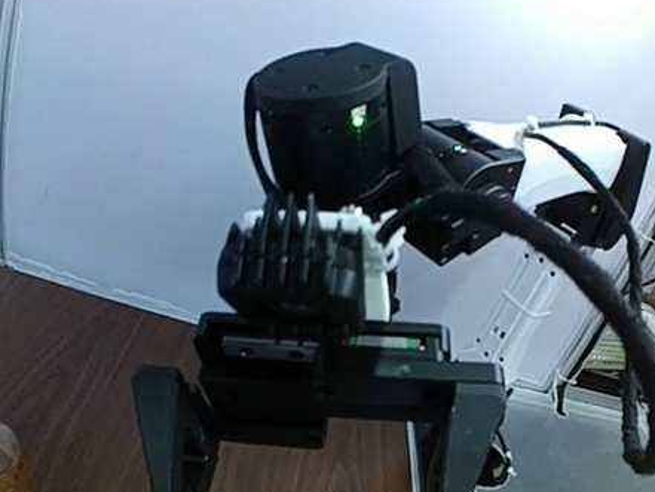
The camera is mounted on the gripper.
How far is it from pixel (418, 486) over to pixel (486, 52)?
A: 1.05 m
B: 0.56 m
B: 0.56 m

Camera-to-pixel (297, 228) range?
A: 0.24 m
B: 0.12 m
B: 0.12 m

How distant is pixel (493, 489) from pixel (189, 137)?
A: 0.36 m
B: 0.63 m
B: 0.63 m

Compute the depth of pixel (70, 42) in camera coordinates.
A: 0.20 m
B: 0.43 m
C: 0.63 m
D: 0.29 m
C: 0.63 m

What distance is there between pixel (70, 42) and pixel (106, 30)?
A: 0.06 m
B: 0.12 m
A: 0.06 m

